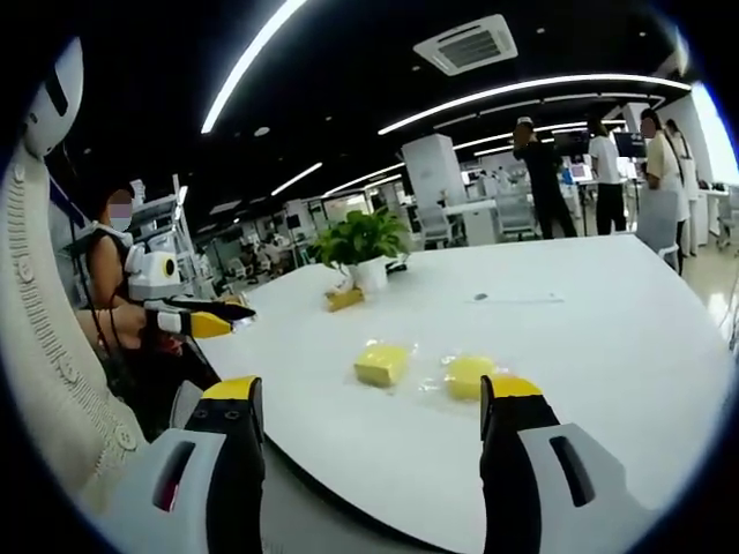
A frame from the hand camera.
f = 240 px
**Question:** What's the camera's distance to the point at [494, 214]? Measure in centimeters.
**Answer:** 300.5 cm

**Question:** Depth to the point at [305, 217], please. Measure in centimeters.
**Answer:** 555.5 cm

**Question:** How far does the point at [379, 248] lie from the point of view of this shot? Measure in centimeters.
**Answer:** 89.4 cm

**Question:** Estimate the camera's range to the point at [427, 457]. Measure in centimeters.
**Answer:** 25.0 cm

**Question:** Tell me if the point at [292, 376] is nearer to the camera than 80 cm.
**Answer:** Yes

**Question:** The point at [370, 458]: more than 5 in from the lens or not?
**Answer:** Yes

